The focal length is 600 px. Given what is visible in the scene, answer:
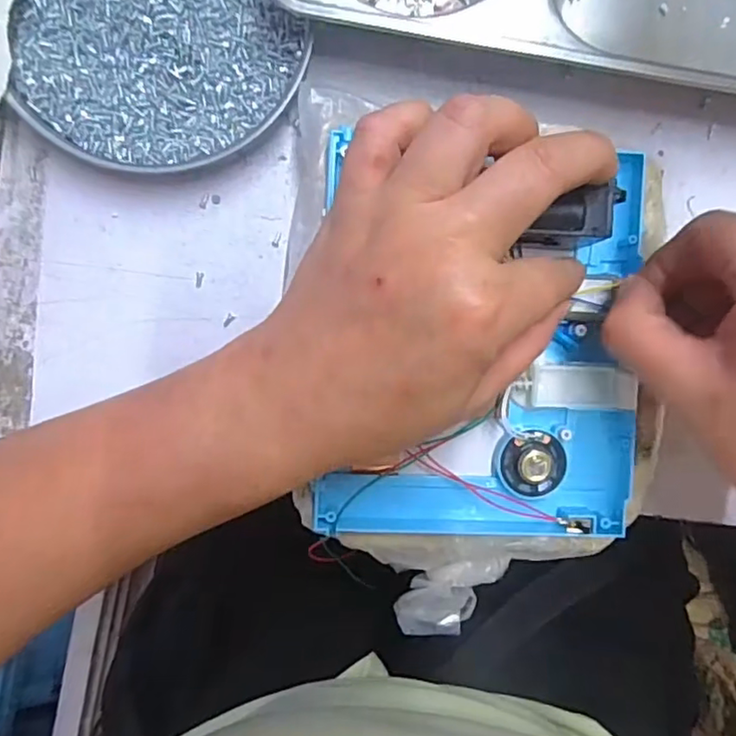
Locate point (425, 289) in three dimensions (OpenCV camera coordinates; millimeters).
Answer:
(17, -23, 176)

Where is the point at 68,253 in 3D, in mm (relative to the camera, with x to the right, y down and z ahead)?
(-137, -53, 284)

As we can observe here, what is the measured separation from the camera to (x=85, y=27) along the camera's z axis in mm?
263

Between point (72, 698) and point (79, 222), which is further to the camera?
point (72, 698)

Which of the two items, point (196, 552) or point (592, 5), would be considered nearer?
point (592, 5)

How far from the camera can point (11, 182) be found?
0.280 meters

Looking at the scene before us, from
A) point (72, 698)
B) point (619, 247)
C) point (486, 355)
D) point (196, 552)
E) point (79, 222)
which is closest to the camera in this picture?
point (486, 355)

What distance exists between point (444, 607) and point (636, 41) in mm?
275

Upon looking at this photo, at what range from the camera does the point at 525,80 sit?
0.284 meters

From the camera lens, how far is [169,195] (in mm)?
281

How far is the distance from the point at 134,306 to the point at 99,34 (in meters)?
0.118

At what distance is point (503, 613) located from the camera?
0.343 meters

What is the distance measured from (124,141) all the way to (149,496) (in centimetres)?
16.0

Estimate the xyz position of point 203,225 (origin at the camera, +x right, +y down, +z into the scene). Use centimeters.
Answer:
(-7.6, -6.6, 28.3)

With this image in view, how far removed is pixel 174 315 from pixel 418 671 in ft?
0.741

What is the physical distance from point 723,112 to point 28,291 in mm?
339

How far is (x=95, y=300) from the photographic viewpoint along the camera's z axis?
0.286 meters

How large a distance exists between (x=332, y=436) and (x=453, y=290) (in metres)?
0.063

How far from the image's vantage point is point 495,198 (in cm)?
17.5

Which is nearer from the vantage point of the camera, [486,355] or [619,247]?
[486,355]

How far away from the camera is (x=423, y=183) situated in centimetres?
18.3

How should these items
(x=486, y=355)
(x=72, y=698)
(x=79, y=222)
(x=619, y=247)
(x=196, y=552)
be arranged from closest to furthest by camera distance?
(x=486, y=355) < (x=619, y=247) < (x=79, y=222) < (x=196, y=552) < (x=72, y=698)

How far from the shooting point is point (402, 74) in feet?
0.900
